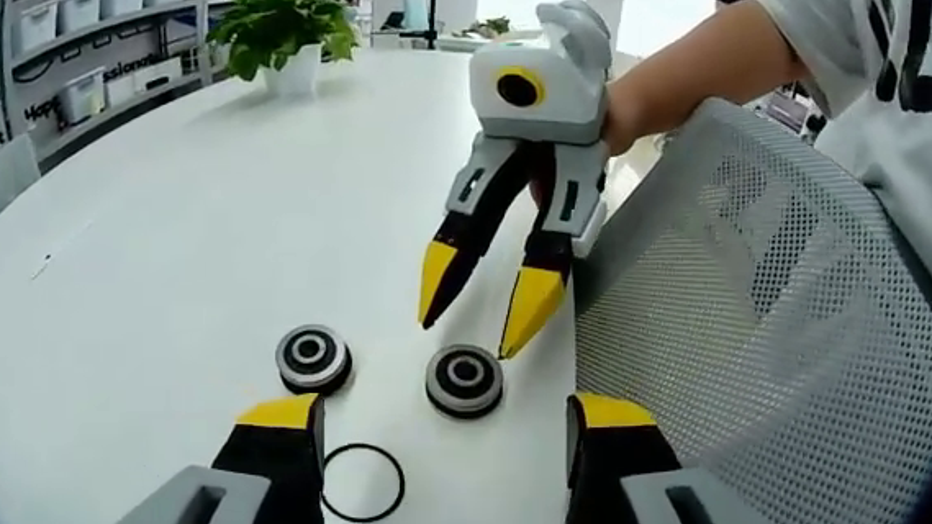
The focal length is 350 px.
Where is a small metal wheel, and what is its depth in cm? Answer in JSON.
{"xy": [464, 375], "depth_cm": 17.6}
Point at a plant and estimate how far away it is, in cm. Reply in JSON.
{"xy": [264, 30], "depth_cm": 55.8}
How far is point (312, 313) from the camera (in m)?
0.22
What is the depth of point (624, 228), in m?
0.27
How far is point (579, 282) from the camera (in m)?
0.30
